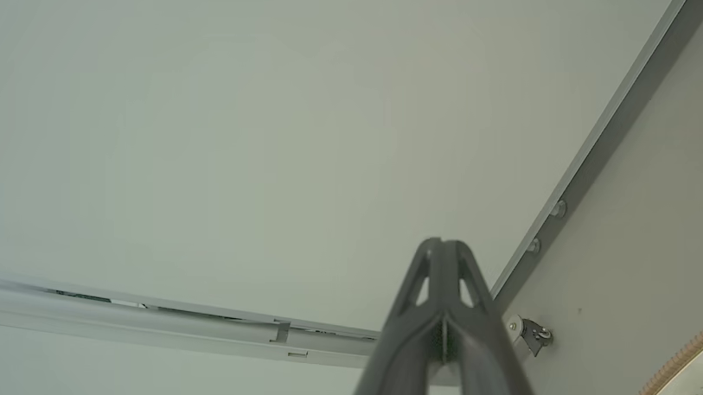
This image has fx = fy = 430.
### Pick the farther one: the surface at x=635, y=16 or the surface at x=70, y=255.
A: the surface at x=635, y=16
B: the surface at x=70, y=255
B

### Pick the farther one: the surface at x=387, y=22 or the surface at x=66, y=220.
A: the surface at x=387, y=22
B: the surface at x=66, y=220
B

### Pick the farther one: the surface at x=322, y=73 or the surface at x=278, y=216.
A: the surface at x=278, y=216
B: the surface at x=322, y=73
A

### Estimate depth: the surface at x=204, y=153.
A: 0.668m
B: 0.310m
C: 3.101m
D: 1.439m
A

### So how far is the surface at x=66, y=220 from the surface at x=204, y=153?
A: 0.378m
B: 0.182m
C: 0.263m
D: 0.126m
C

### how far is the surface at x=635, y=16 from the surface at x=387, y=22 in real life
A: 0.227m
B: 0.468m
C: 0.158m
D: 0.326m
D

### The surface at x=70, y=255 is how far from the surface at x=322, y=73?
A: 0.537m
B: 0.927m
A

